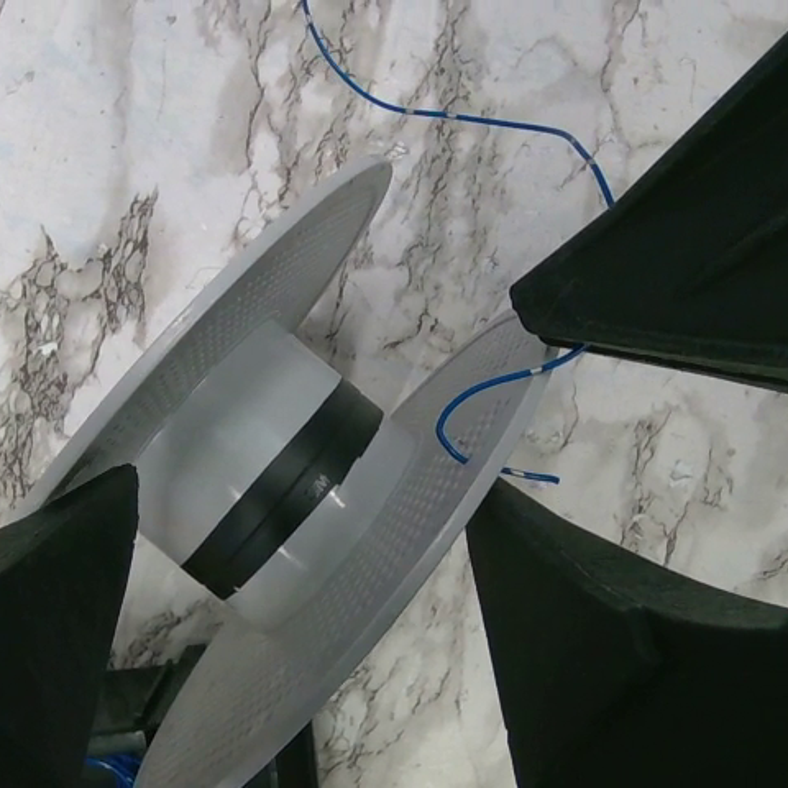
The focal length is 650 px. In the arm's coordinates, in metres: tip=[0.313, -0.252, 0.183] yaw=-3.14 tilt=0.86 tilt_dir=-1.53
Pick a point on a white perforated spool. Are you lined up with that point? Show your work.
White perforated spool: at (255, 688)
Going straight down, the gripper lands at: (308, 468)
Error right in the image ≈ -0.010 m
Error up in the image ≈ -0.048 m
Image right, in the arm's axes = (cos(yaw), sin(yaw)) = (cos(-3.14), sin(-3.14)) = (-1.000, -0.002)
Image up, in the arm's axes = (-sin(yaw), cos(yaw)) = (0.002, -1.000)
Move = error right · image right + error up · image up = -0.010 · (-1.000, -0.002) + (-0.048) · (0.002, -1.000) = (0.010, 0.048) m
New position = tip + move = (0.313, -0.252) + (0.010, 0.048) = (0.323, -0.204) m
Distance to move = √(0.010² + 0.048²) = 0.049 m
Lined up (within 0.02 m)? 0.049 ≥ 0.02, so no
